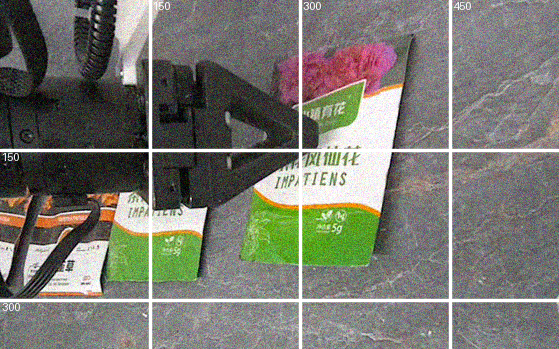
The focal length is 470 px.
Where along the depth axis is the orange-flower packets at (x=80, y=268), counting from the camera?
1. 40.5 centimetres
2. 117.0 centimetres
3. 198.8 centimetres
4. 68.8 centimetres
1
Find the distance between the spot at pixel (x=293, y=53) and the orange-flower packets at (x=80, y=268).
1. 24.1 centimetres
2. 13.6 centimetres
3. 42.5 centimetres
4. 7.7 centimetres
1
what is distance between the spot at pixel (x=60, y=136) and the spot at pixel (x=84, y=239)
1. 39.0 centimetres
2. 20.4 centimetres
2
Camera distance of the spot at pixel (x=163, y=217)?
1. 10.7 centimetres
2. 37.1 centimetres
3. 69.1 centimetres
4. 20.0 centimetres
2
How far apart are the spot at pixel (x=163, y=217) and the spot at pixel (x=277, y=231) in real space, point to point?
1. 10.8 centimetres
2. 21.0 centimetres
1
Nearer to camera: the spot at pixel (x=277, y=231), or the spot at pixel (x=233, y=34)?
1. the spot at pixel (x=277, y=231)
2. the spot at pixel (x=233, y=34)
1
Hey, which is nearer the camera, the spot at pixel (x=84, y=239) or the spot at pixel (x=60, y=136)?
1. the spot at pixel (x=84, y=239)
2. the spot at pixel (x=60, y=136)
2
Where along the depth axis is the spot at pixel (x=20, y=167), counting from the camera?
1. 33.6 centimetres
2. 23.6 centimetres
2
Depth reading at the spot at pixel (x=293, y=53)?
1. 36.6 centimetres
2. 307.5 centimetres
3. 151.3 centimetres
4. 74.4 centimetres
1
